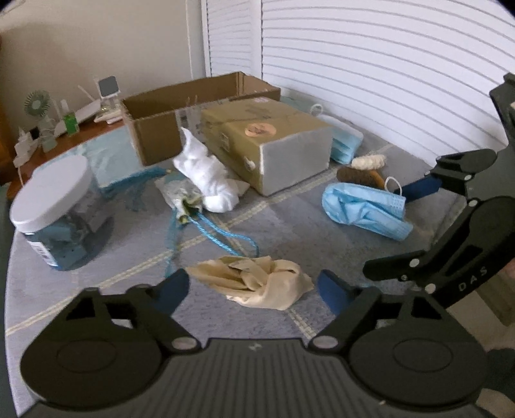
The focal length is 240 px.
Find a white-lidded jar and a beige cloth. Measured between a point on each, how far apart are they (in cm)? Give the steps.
White-lidded jar: at (60, 211), depth: about 14.3 cm
Beige cloth: at (261, 282), depth: about 14.0 cm
Difference across the image: about 16.4 cm
Depth difference = 14.3 - 14.0 = 0.3 cm
Straight-line distance = sqrt(difference across the image^2 + depth difference^2) = sqrt(16.4^2 + 0.3^2) = 16.4 cm
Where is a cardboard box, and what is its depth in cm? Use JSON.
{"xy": [161, 105], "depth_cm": 36.1}
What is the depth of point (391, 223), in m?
0.179
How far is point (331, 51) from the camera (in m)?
0.360
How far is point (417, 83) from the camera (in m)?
0.257
